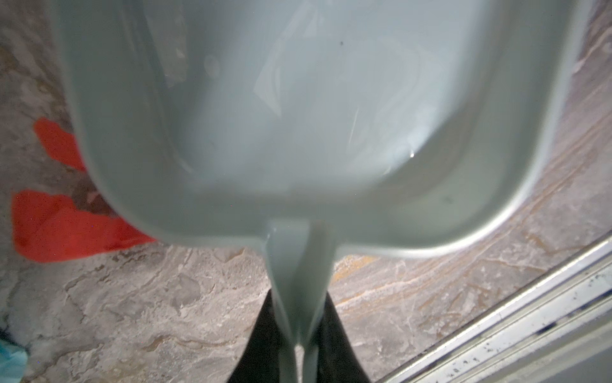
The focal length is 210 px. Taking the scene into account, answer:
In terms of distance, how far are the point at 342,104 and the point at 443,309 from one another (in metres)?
0.156

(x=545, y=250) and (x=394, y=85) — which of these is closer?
(x=394, y=85)

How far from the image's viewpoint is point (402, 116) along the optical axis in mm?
72

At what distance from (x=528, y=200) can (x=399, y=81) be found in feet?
0.363

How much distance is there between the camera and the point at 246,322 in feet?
0.506

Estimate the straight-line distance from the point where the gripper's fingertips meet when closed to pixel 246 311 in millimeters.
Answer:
76

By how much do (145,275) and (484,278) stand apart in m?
0.218

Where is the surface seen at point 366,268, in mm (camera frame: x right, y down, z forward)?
(41, 51, 135)

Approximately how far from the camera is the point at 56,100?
98mm

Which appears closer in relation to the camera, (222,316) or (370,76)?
(370,76)

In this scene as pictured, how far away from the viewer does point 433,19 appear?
6.2 cm

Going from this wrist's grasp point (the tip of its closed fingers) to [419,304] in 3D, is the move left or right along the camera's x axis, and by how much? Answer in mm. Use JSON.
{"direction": "right", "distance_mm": 82}

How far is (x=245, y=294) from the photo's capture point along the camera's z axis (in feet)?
0.471

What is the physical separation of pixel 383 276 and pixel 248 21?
0.143m

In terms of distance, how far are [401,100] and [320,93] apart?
0.027m

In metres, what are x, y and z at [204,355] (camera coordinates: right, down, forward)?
(-0.076, 0.129, 0.169)

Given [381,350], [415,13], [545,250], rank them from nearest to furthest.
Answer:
[415,13], [545,250], [381,350]

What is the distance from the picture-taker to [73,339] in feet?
0.536

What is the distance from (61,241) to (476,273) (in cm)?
22.2

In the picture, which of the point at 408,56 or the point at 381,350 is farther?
the point at 381,350

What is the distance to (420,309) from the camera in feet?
0.487

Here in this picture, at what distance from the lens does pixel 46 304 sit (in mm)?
149

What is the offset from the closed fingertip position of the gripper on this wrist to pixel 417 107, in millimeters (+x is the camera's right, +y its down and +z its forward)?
(39, -74, -23)

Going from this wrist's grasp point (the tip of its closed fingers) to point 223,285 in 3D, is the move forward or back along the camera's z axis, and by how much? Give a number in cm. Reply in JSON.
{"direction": "forward", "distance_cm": 4.7}

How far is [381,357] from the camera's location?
16.9 centimetres

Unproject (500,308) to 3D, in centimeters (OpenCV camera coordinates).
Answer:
(13.8, 8.2, 14.7)

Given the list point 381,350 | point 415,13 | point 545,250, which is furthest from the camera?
point 381,350
